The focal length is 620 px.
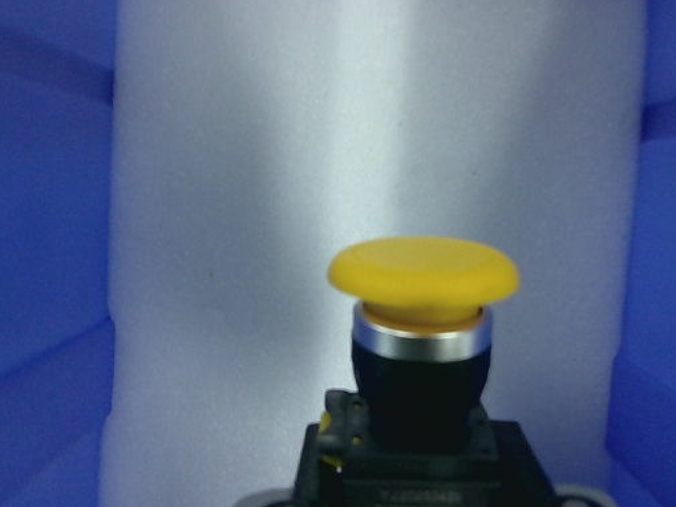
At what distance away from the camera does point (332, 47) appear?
0.203m

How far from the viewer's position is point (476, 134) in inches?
8.00

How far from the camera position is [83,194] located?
19.0 cm

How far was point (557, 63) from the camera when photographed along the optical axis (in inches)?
7.85

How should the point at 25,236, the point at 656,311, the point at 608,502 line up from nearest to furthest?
the point at 608,502, the point at 25,236, the point at 656,311

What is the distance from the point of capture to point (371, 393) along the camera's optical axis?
0.425 ft

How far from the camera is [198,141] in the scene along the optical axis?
207 mm

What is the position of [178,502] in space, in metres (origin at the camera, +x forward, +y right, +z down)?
(0.221, -0.055, 0.087)

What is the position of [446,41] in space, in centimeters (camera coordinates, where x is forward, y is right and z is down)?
(20.1, 3.6, -7.0)

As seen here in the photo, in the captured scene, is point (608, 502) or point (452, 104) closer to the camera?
point (608, 502)

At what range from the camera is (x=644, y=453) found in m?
0.187

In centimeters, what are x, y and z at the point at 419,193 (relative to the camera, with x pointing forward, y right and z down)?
(20.6, 2.7, -2.0)

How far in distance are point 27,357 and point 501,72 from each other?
0.541 feet

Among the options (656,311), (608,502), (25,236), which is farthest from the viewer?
(656,311)

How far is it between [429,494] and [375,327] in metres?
0.035

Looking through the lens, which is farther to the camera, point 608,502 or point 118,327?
point 118,327

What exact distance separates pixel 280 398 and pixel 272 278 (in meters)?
0.042

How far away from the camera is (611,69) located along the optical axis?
0.651 feet

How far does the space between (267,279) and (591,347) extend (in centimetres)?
11.3

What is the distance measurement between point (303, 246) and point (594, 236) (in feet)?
0.322

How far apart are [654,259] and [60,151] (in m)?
0.179

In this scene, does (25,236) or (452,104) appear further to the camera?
(452,104)

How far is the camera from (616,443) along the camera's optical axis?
204 millimetres
